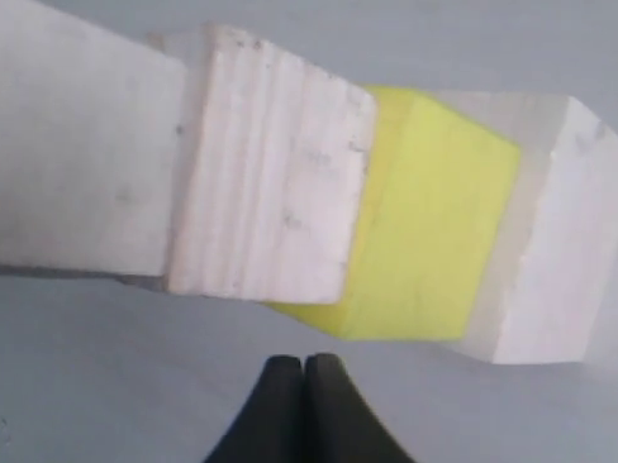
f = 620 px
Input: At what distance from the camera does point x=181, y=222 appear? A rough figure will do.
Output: It's about 0.11 m away.
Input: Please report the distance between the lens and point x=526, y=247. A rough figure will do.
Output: 0.18 m.
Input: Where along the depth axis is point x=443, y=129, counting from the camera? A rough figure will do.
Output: Its depth is about 0.15 m.
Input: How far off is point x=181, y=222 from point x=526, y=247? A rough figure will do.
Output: Somewhere around 0.11 m.
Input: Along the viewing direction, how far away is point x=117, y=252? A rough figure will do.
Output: About 0.11 m from the camera.
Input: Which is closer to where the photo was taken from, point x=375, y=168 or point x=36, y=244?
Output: Point x=36, y=244, by the look of it.
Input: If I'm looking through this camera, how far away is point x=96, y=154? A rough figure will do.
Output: I'd estimate 0.10 m.
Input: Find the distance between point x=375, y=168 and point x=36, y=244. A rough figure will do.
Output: ~0.08 m
